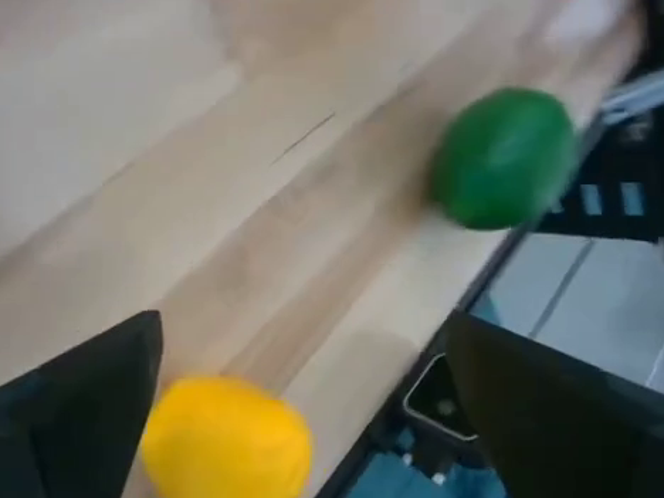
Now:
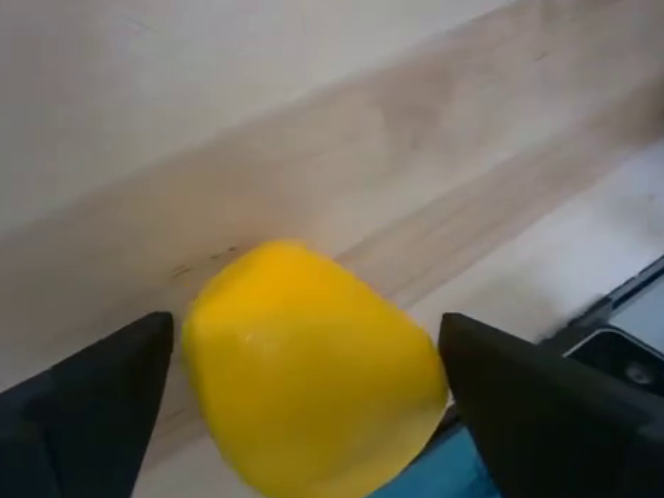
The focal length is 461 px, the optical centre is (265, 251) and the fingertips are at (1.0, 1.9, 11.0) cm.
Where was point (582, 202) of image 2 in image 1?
[388, 272]
